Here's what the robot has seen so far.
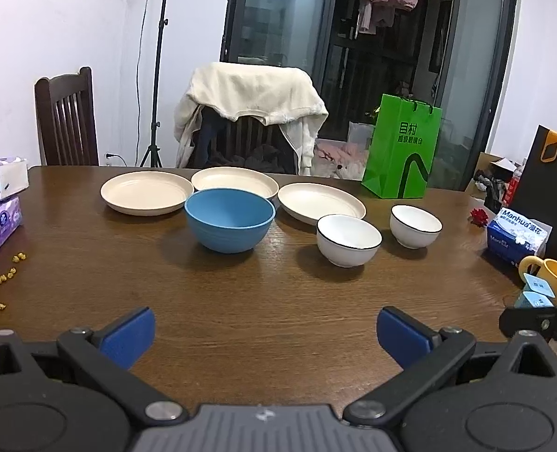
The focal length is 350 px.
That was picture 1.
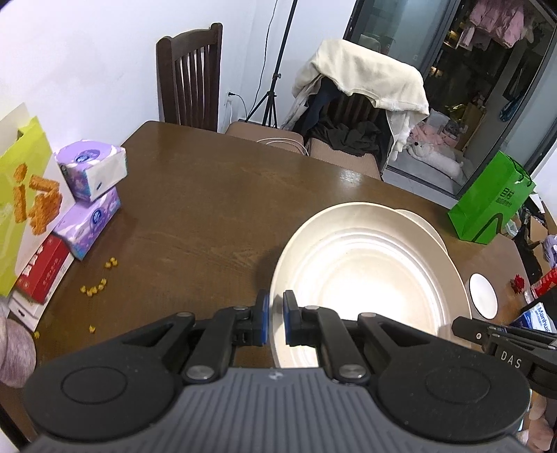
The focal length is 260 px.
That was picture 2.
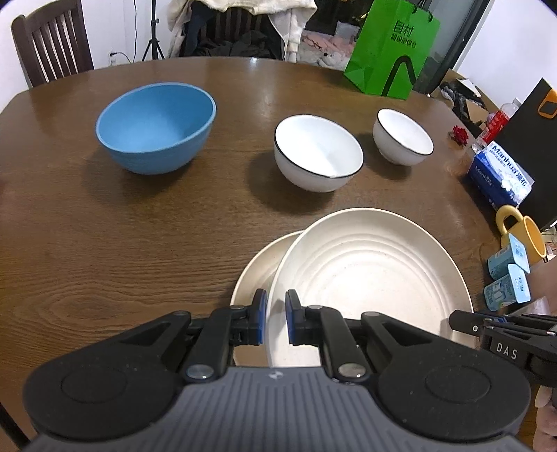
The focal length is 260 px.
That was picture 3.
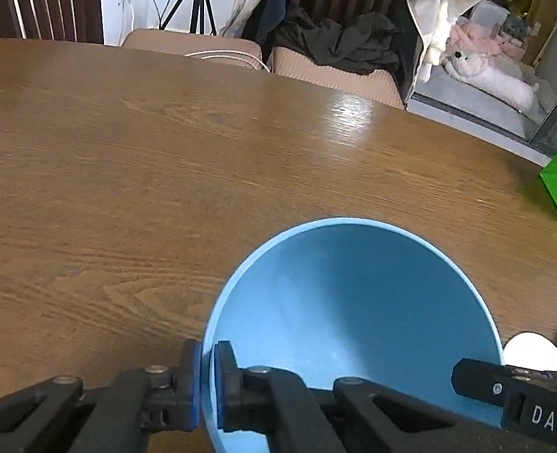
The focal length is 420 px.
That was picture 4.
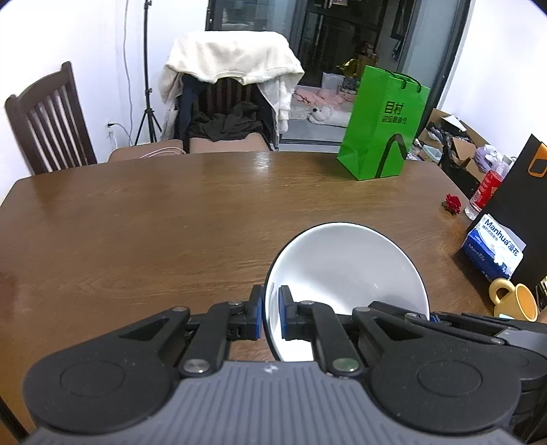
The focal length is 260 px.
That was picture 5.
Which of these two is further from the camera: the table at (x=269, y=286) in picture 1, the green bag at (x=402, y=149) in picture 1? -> the green bag
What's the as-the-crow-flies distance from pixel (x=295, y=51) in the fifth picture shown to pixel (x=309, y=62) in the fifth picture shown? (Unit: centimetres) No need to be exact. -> 189 centimetres
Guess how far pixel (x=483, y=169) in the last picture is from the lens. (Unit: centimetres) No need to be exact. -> 154 centimetres
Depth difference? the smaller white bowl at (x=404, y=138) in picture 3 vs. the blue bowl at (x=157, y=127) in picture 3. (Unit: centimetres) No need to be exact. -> 10 centimetres
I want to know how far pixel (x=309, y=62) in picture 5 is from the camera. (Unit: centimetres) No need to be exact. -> 311 centimetres
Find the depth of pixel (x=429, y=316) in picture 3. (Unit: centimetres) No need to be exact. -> 19 centimetres
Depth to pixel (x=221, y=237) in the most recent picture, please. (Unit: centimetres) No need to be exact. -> 43 centimetres
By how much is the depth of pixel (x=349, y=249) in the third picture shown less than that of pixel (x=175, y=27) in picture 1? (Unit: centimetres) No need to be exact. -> 149 centimetres
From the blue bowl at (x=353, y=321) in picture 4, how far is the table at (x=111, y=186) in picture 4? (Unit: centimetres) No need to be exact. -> 25 centimetres
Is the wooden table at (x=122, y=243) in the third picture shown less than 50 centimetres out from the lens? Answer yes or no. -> yes
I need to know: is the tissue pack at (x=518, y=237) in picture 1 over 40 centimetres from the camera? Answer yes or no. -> yes
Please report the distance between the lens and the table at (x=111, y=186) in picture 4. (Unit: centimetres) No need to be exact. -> 36 centimetres
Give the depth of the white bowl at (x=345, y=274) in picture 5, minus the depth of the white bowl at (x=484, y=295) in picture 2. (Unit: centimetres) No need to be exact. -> -27 centimetres
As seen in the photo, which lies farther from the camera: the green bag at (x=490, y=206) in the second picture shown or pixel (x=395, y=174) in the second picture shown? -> pixel (x=395, y=174) in the second picture shown
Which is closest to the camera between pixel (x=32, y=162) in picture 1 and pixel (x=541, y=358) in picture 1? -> pixel (x=541, y=358) in picture 1
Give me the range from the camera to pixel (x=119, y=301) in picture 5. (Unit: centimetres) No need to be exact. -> 31 centimetres
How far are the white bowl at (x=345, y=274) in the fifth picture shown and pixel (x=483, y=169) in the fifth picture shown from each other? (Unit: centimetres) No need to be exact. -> 225 centimetres
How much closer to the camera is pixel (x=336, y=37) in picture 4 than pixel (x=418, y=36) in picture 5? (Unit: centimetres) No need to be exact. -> 42 centimetres
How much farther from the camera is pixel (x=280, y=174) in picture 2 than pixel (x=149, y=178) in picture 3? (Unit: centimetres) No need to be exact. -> 29 centimetres
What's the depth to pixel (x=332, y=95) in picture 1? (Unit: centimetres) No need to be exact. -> 391 centimetres
